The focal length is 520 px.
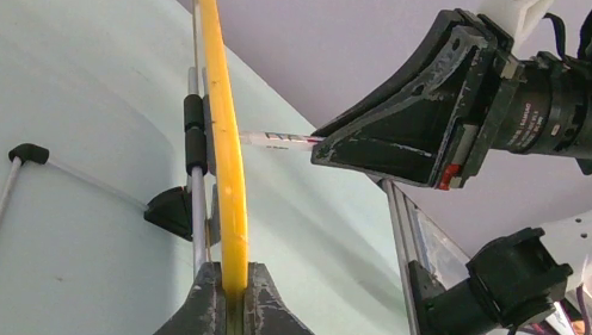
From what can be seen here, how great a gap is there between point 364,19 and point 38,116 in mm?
514

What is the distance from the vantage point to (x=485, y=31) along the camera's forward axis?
316 millimetres

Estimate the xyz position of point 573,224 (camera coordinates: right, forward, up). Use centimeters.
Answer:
(28.0, 54.5, -5.9)

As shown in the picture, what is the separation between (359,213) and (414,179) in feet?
1.13

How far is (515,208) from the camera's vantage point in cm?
89.6

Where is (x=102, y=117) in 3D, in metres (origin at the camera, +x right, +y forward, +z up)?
(-0.158, 0.407, 0.041)

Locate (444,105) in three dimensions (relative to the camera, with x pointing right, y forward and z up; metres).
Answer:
(0.089, 0.326, 0.037)

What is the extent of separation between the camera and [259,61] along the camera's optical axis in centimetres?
78.0

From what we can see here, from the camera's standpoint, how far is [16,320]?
0.24 m

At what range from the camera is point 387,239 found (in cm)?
70.8

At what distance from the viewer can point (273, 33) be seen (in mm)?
762

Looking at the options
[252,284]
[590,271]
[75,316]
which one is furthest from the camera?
[590,271]

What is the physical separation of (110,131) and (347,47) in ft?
1.48

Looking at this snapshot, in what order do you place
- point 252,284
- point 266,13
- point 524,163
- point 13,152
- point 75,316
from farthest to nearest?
point 524,163 > point 266,13 > point 13,152 > point 75,316 > point 252,284

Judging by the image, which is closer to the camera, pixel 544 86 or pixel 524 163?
pixel 544 86

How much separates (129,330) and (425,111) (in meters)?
0.22

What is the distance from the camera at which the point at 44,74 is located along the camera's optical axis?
387 mm

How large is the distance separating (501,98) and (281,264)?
0.24 meters

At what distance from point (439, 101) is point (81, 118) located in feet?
0.85

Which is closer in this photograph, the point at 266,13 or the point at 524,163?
the point at 266,13

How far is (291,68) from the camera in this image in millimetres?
784

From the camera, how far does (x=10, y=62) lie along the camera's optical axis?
1.200 feet
